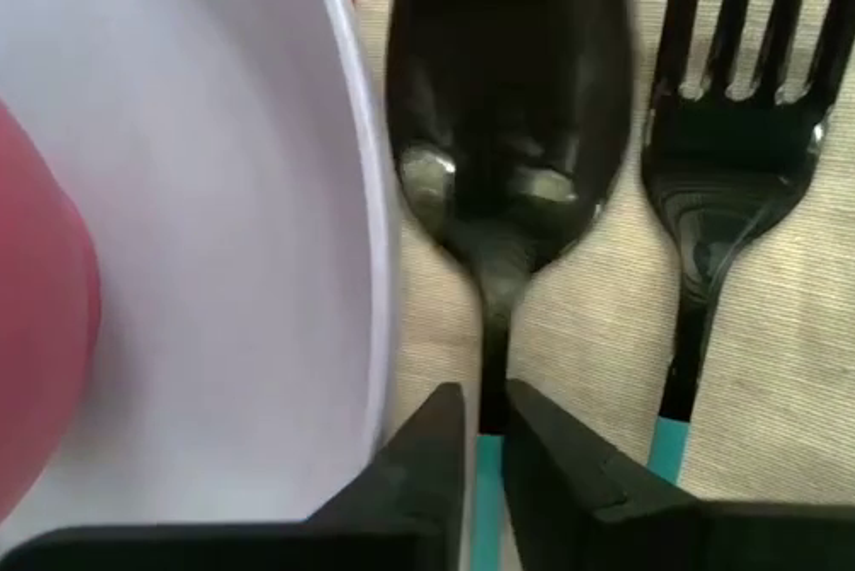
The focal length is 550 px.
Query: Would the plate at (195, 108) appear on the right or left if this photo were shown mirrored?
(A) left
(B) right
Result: B
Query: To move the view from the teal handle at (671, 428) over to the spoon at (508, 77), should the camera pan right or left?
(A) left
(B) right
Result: A
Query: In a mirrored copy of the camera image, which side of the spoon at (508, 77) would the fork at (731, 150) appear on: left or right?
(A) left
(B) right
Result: A
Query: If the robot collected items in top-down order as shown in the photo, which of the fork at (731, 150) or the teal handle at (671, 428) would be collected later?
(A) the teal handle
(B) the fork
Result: A
